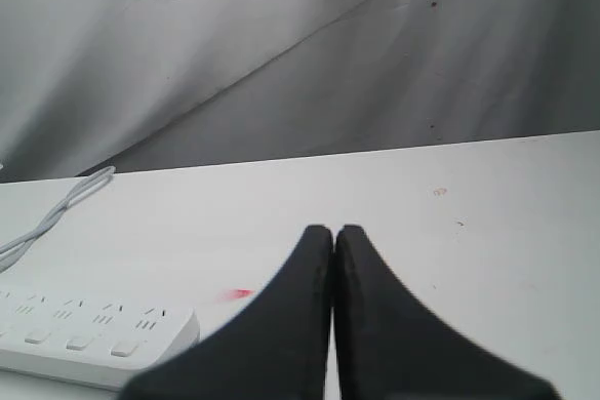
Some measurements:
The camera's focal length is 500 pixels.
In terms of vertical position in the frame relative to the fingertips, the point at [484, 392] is further down.
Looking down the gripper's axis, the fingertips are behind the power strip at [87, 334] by 8.6 inches.
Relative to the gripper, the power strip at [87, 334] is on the left.
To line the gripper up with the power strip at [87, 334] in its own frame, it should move 7.2 inches left and 7.9 inches down.
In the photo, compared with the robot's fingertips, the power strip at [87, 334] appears lower.
